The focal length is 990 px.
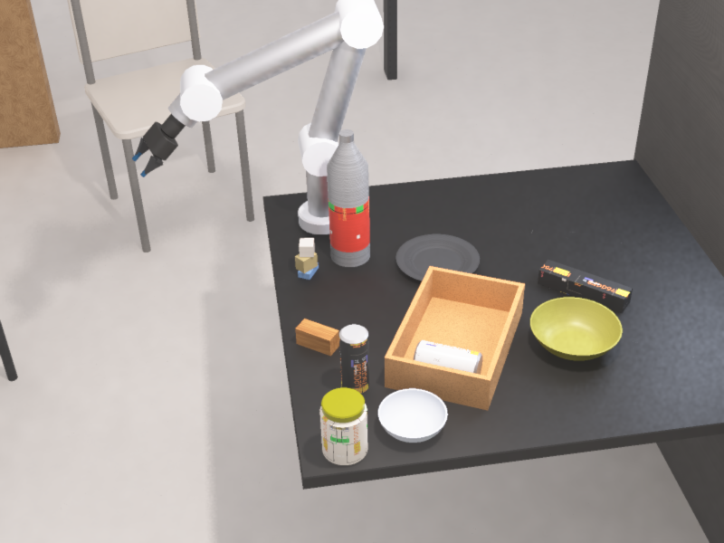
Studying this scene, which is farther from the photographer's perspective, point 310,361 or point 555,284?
point 555,284

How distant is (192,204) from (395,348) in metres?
1.887

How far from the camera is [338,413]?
1666 millimetres

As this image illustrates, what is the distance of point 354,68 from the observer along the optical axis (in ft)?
6.848

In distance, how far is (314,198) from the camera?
7.436 feet

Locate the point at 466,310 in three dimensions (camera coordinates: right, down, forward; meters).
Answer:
(0.217, 0.082, 2.060)

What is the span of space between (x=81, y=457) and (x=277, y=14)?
299.0cm

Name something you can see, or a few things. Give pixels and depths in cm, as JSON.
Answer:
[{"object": "box", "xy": [585, 285], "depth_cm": 206.3}, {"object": "bowl", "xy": [576, 328], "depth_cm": 200.5}]

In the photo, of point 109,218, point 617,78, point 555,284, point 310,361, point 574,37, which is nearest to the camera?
point 310,361

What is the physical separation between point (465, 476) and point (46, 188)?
202.6 centimetres

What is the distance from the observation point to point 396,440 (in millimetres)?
1775

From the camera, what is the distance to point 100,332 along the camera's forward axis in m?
3.020

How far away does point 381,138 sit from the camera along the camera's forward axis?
395.1 centimetres

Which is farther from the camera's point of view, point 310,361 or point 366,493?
point 366,493

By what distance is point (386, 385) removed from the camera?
188.2 centimetres

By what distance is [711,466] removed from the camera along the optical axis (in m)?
2.295

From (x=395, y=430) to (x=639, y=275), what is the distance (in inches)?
27.76

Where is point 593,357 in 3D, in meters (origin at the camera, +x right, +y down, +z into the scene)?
(0.438, 0.162, 1.884)
